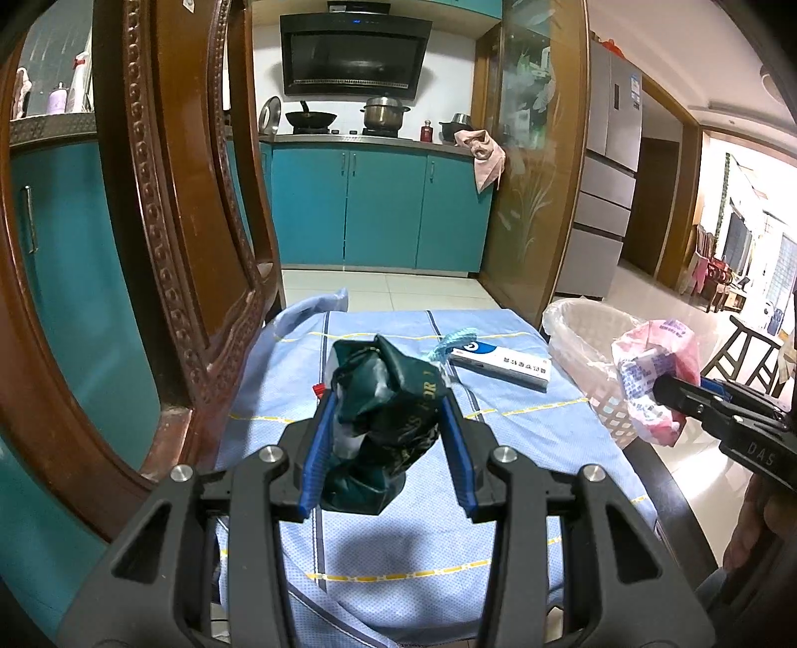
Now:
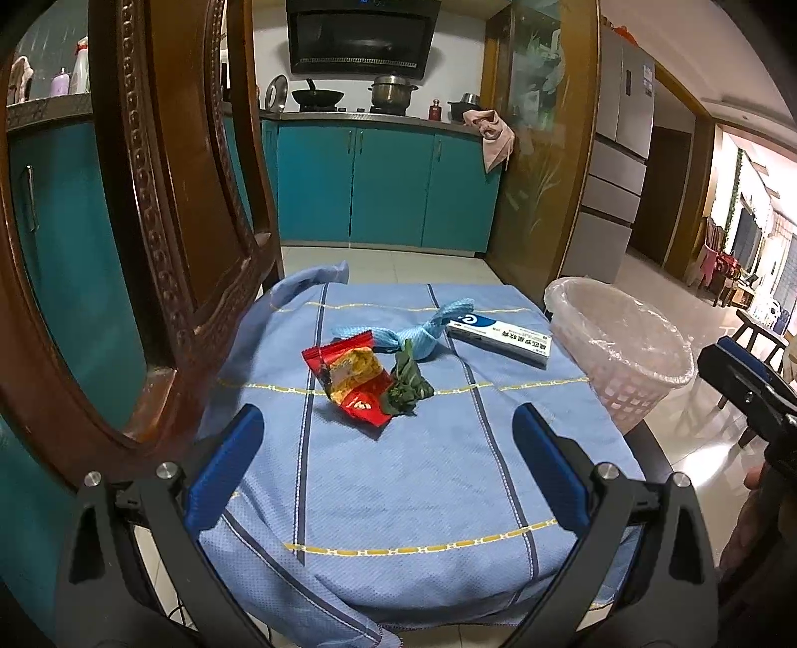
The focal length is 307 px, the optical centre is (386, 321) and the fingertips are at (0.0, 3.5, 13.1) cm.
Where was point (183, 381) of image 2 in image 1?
[199, 420]
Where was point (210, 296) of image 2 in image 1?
[219, 331]
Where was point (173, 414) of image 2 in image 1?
[192, 454]
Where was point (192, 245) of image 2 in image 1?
[201, 281]
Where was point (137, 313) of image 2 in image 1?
[149, 351]
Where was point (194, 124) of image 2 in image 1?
[198, 148]
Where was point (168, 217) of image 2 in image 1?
[178, 253]
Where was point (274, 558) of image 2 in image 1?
[297, 587]
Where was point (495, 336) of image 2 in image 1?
[497, 362]
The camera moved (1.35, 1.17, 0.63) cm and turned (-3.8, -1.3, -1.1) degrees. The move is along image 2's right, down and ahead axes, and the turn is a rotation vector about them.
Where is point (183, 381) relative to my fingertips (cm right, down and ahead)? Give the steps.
In image 1: (199, 420)
Lens distortion: too large to triangulate
Depth ≈ 16.3 cm
Right of the camera ≈ -13.0 cm
Down from the camera ≈ 3.9 cm
From the fingertips = (right, down, depth) − fingertips = (-13.0, 3.9, 16.3) − (0.0, 3.5, 13.1) = (-13.0, 0.4, 3.2) cm
Would the fingertips close on that exact spot? no
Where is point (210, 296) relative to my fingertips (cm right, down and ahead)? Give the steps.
In image 1: (219, 331)
Lens distortion: too large to triangulate
Depth ≈ 22.3 cm
Right of the camera ≈ -14.5 cm
Down from the camera ≈ -2.0 cm
From the fingertips = (right, down, depth) − fingertips = (-14.5, -2.0, 22.3) − (0.0, 3.5, 13.1) = (-14.5, -5.5, 9.2) cm
Would the fingertips close on that exact spot? no
